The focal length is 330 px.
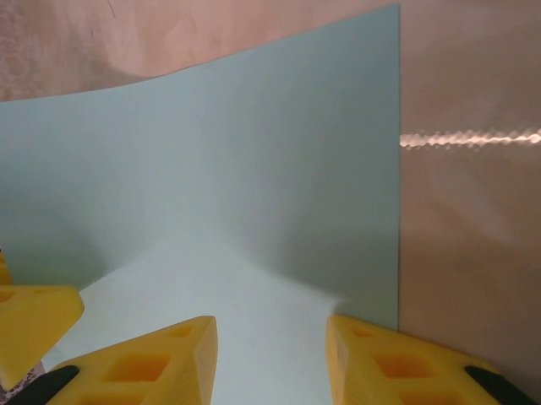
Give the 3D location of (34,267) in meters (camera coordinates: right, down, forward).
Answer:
(-0.124, 0.032, 0.173)

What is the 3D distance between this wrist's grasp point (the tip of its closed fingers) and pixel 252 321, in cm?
2.6

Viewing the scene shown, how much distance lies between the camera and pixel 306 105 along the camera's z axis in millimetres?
80

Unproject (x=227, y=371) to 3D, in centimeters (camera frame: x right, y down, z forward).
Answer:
(-1.8, 6.9, 13.8)

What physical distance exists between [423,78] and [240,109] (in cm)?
5.1

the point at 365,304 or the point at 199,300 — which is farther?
the point at 199,300

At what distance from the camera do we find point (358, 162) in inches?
2.94

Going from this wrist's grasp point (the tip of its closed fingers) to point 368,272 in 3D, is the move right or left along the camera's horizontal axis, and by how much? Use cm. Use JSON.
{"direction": "right", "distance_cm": 2.3}

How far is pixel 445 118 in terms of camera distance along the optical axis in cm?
6.1

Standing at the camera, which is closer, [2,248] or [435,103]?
[435,103]

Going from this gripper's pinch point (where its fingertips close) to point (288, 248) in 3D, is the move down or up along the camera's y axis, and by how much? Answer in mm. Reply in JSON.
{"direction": "up", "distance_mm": 23}

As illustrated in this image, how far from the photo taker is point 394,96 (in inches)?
2.59

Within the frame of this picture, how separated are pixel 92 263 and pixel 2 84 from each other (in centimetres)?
25.9

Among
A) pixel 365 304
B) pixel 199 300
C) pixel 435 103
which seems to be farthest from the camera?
pixel 199 300

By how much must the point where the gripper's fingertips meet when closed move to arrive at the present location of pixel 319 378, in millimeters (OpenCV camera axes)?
(14, 17, 7)

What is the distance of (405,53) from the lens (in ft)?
0.20

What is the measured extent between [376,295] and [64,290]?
13.9 cm

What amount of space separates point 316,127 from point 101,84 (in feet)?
0.42

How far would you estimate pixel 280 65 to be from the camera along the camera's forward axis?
3.26 inches

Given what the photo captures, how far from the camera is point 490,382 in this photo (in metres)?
0.06

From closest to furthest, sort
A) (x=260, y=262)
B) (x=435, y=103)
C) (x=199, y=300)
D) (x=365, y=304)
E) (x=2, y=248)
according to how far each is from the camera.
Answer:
(x=435, y=103) < (x=365, y=304) < (x=260, y=262) < (x=199, y=300) < (x=2, y=248)

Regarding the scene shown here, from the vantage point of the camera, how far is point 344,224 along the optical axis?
0.08 m

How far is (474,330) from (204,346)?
2.30 inches

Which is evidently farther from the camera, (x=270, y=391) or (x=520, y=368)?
(x=270, y=391)

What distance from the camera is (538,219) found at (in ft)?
0.18

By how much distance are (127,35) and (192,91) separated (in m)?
0.05

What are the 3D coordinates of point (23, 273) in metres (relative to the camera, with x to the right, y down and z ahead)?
(-0.128, 0.035, 0.170)
